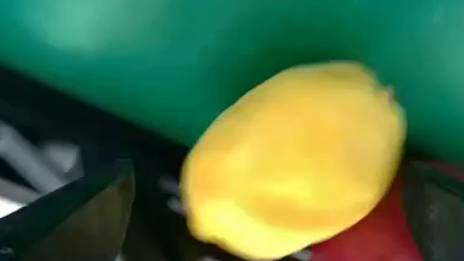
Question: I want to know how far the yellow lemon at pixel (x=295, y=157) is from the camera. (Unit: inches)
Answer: 4.1 in from the camera.

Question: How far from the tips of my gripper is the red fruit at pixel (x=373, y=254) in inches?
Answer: It measures 1.8 in.

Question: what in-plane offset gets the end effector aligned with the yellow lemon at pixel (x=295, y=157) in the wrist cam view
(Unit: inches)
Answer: Roughly 0.4 in right and 0.3 in up.

